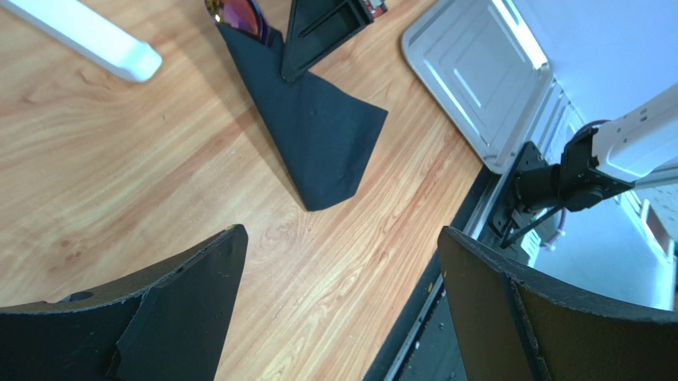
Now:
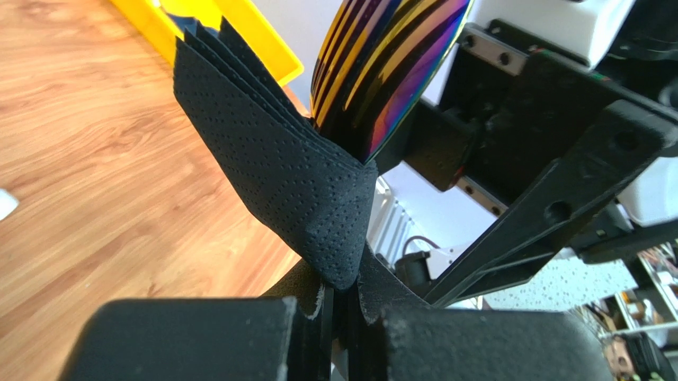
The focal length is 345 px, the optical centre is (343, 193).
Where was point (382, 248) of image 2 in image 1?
[532, 138]
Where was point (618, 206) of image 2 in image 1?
out of view
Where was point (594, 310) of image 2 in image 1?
out of view
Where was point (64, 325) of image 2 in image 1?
[218, 189]
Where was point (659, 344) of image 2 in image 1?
out of view
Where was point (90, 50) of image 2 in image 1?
out of view
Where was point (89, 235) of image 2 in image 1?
[229, 100]
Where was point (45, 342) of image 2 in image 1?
[205, 203]
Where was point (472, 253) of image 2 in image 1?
moved
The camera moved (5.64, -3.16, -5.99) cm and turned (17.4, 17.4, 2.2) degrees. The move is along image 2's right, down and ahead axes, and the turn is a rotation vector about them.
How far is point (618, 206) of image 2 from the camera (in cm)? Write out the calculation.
In image 1: out of view, so can't triangulate
Estimated depth ≈ 41.2 cm
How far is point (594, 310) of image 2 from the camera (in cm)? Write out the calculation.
In image 1: out of view, so can't triangulate
Estimated depth ≈ 376.1 cm
